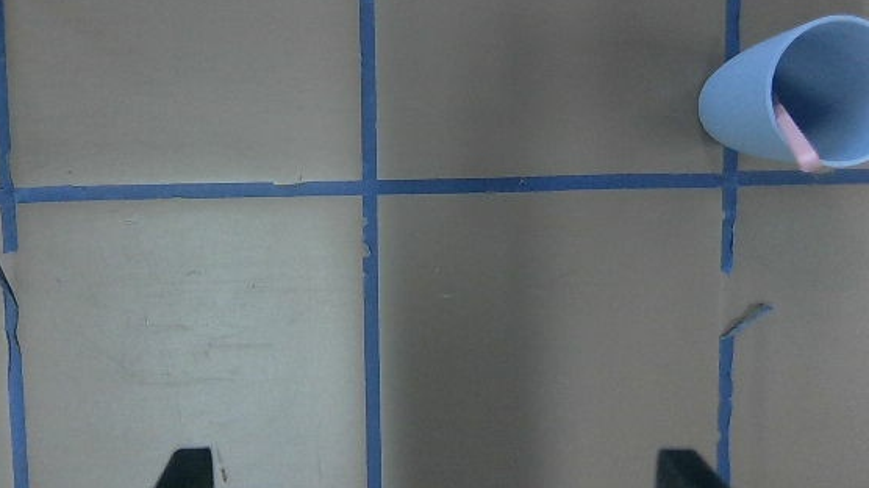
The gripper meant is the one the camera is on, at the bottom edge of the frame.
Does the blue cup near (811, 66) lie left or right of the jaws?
The blue cup near (811, 66)? right.
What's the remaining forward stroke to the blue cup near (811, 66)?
That'd be 29.5 centimeters.
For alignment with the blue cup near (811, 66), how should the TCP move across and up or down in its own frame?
Shift 25.2 centimeters right and 11.0 centimeters up.
